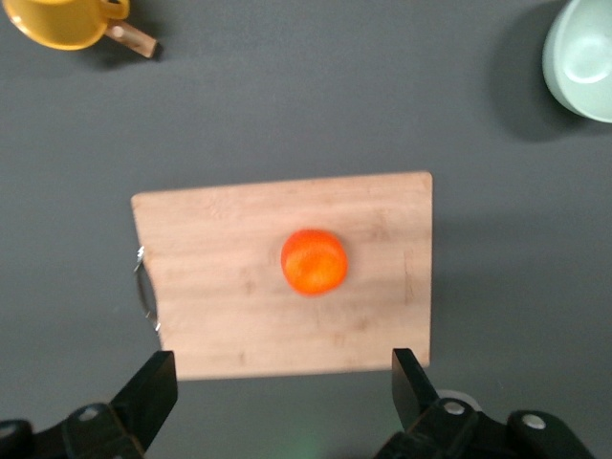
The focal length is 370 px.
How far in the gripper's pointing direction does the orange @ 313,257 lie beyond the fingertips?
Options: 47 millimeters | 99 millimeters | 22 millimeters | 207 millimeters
207 millimeters
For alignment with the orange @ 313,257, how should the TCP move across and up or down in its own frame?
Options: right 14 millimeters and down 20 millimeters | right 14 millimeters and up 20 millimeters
right 14 millimeters and up 20 millimeters
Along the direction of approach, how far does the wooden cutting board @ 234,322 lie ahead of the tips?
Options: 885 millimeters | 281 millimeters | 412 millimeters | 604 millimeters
281 millimeters
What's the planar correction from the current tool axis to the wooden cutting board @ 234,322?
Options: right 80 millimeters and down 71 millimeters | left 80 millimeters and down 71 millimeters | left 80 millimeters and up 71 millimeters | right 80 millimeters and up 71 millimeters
left 80 millimeters and down 71 millimeters
